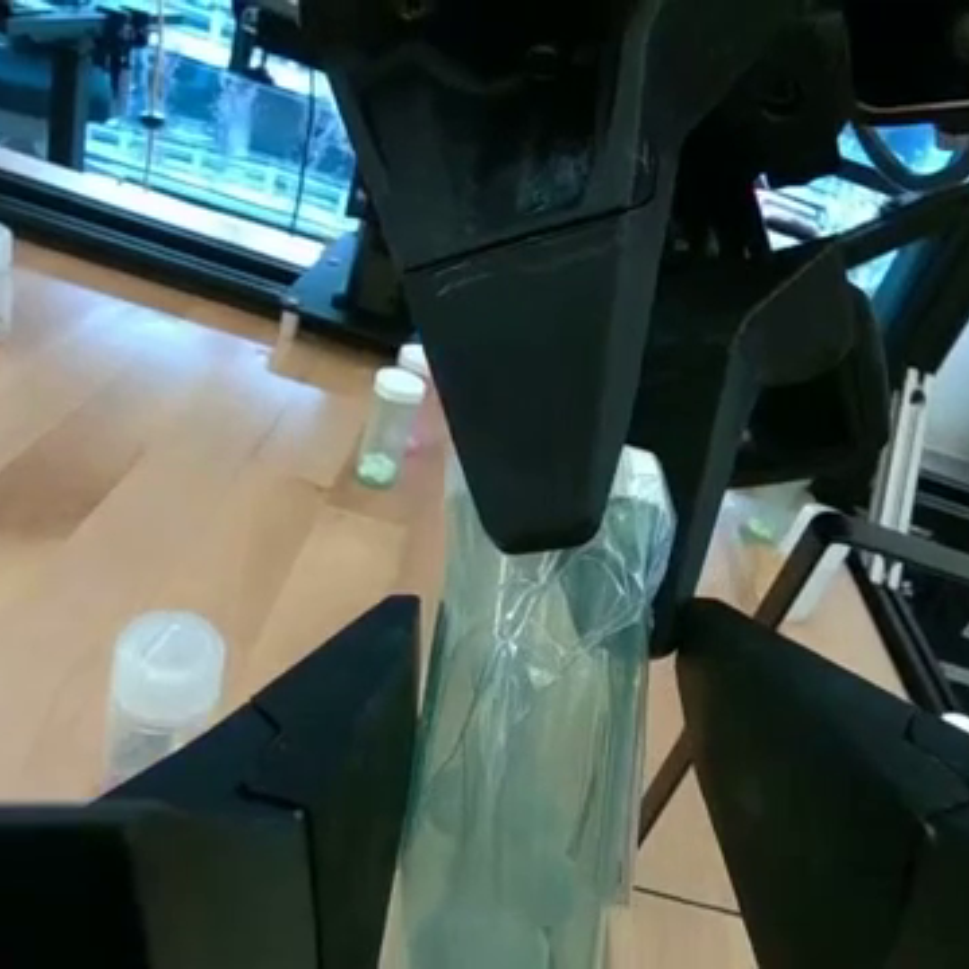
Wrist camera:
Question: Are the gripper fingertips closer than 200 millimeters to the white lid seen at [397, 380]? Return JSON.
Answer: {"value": false}

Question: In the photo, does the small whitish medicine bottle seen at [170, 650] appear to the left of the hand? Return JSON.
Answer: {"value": true}

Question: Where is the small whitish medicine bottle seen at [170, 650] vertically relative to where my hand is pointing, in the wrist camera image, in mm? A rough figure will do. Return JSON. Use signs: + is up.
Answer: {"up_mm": -78}

